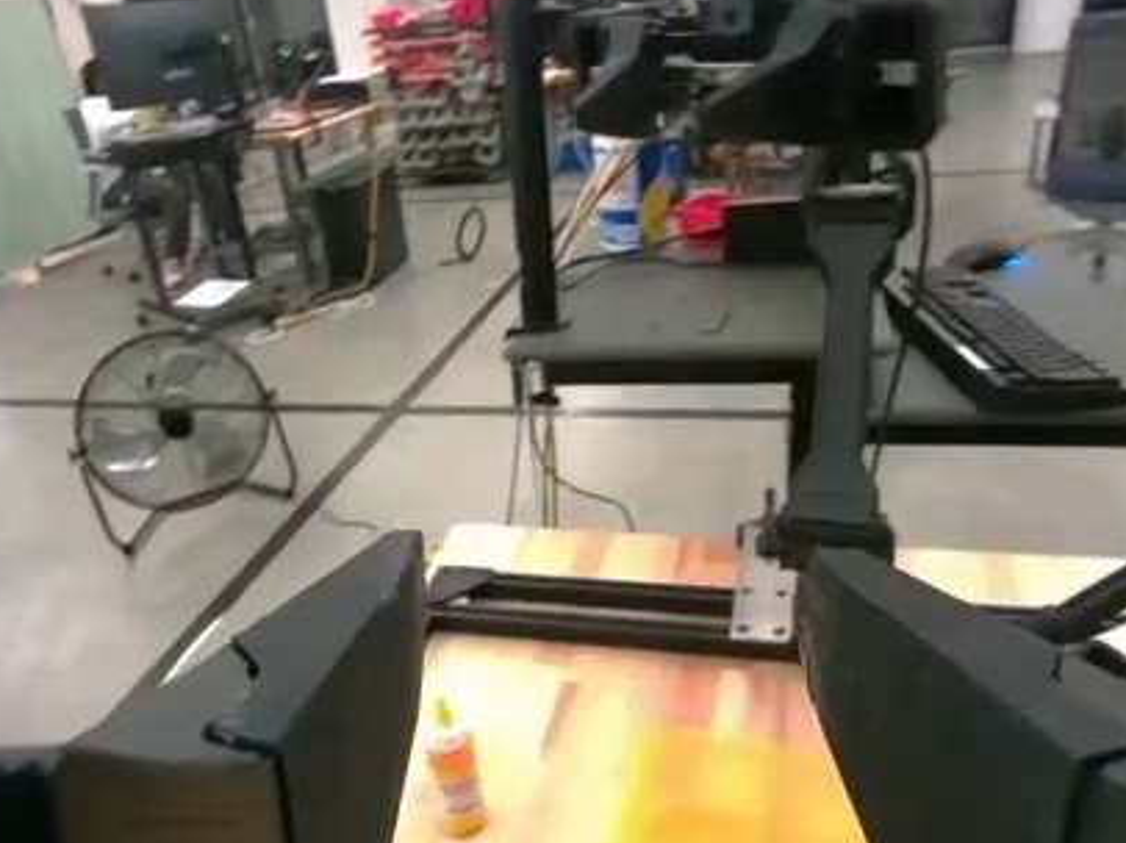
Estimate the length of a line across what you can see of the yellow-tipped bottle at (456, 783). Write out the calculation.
True span ~ 9.8 cm
Endpoints: (440, 697), (466, 836)
Span in pixels = sqrt((466 - 440)**2 + (836 - 697)**2) = 141 px
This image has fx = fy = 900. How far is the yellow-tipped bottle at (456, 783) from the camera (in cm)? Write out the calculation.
Distance = focal length * true span / span in pixels = 900 * 9.8 / 141 = 62.6 cm
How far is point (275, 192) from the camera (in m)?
5.095
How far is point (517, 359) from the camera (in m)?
1.106
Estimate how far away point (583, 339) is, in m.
1.096
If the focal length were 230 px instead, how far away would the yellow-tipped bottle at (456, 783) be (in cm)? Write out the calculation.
Distance = focal length * true span / span in pixels = 230 * 9.8 / 141 = 16.0 cm
